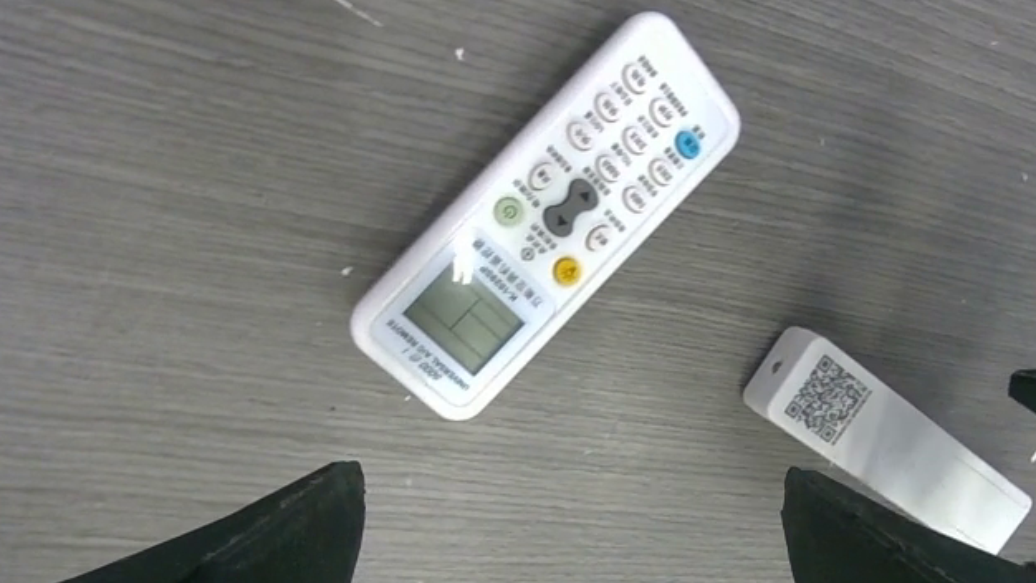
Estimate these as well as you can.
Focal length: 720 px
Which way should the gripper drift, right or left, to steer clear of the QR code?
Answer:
left
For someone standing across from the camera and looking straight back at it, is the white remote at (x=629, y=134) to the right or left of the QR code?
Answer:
right
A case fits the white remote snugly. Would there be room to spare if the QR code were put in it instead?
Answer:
yes
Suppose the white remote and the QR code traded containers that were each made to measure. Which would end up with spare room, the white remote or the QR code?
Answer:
the QR code
